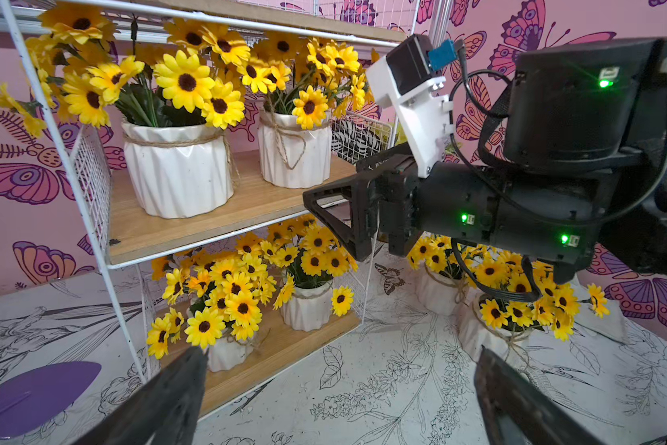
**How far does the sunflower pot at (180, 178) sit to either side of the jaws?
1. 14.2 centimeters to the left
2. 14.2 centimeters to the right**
1

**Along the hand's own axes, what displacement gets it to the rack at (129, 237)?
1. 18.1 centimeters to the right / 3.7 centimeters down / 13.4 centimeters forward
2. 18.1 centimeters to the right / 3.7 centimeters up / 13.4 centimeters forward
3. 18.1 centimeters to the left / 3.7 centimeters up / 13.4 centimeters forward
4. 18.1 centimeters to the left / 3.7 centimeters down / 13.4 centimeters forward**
4

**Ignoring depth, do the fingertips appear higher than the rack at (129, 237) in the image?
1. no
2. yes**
1

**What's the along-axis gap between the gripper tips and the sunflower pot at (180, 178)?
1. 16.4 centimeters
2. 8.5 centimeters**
1

